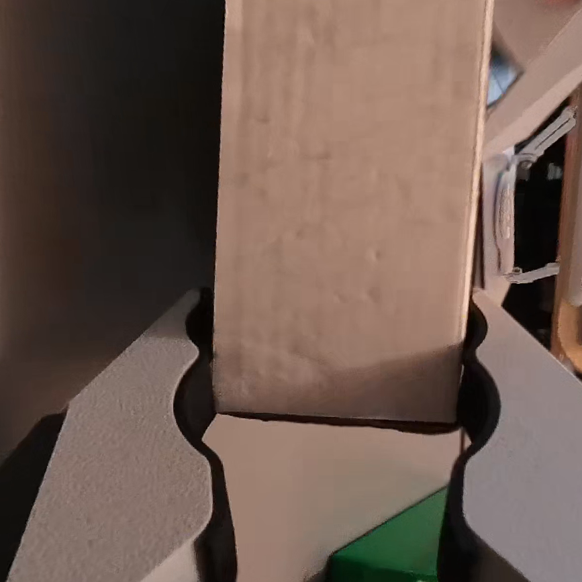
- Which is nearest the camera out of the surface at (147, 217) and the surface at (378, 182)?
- the surface at (378, 182)
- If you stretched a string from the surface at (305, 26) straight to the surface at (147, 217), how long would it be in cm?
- 7.5 cm
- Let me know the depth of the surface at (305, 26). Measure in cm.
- 10.6 cm
